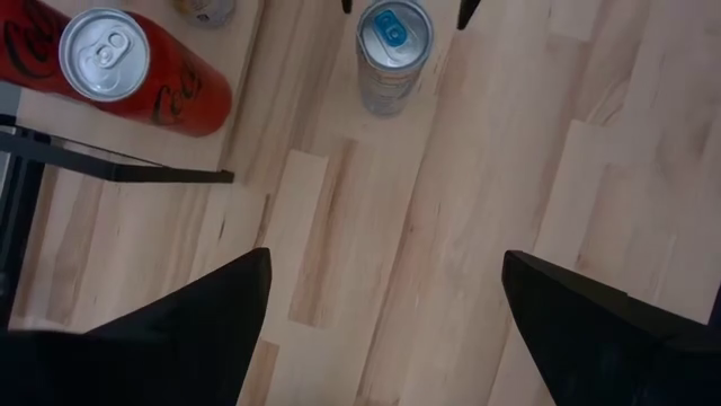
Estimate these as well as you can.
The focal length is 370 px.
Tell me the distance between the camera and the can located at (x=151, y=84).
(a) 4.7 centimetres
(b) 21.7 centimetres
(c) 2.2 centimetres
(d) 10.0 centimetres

b

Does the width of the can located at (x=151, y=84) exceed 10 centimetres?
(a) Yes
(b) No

b

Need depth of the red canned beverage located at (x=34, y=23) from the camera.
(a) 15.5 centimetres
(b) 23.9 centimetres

b

